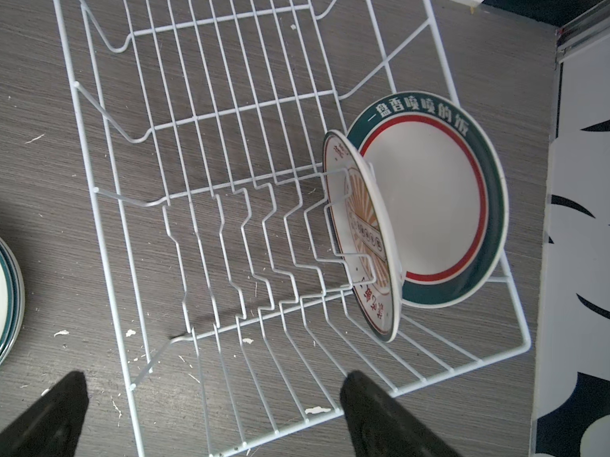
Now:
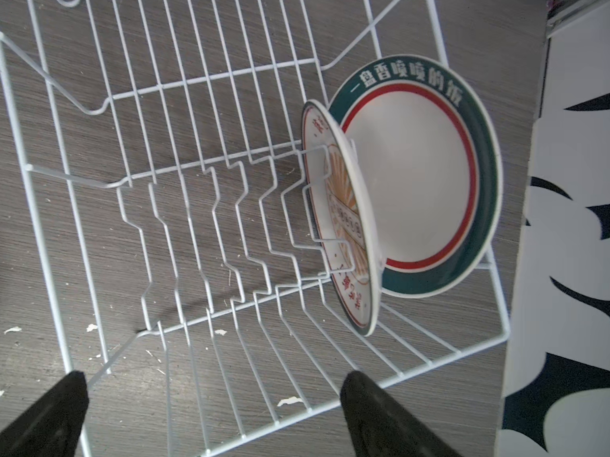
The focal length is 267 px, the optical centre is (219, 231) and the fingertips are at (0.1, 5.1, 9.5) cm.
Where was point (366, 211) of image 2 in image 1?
[386, 227]
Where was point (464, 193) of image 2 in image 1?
[475, 211]
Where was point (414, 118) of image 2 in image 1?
[427, 145]
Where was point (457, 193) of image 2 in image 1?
[469, 212]
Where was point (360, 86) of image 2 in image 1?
[376, 116]
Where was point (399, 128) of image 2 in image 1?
[414, 153]
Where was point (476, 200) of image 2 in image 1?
[486, 218]
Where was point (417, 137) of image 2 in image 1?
[433, 161]
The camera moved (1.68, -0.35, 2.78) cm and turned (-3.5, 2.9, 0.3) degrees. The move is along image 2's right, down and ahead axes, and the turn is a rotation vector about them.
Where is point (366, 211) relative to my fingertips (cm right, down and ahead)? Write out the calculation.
Match in image 1: (386, 227)
Lens distortion: small
Without the rotation = (386, 227) rotated by (3.5, -2.9, -0.3) degrees = (368, 210)
Shift in x = 368 − 366 = 2 px, too small to triangulate
Depth by eye ≈ 15.1 cm
Right of the camera = (x − centre x) × depth / focal length = (366 − 219) × 15.1 / 267 = 8.3 cm
Down from the camera = (y − centre y) × depth / focal length = (211 − 231) × 15.1 / 267 = -1.1 cm
Offset = (right, down, depth) − fingertips = (8.3, -1.1, 15.1) − (0.1, 5.1, 9.5) = (8.2, -6.2, 5.6) cm
If I closed now, would that point be between the fingertips? no
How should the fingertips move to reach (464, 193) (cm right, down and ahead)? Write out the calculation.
Match in image 1: (475, 211)
Lens distortion: small
Without the rotation = (475, 211) rotated by (3.5, -2.9, -0.3) degrees = (452, 195)
Shift in x = 452 − 464 = -12 px
Pixels from centre = 452 − 219 = 233 px
Depth = (focal length × move right − pixels from centre × move ahead) / shift = (267 × 1.68 − 233 × 2.78) / (-12) = (448.56 − 647.74) / (-12) = -199.18 / (-12) = 16.6 cm
Right of the camera ≈ 15.3 cm
Down from the camera ≈ -2.2 cm
Offset = (right, down, depth) − fingertips = (15.3, -2.2, 16.6) − (0.1, 5.1, 9.5) = (15.2, -7.3, 7.1) cm
If I closed now, would that point be between the fingertips? no
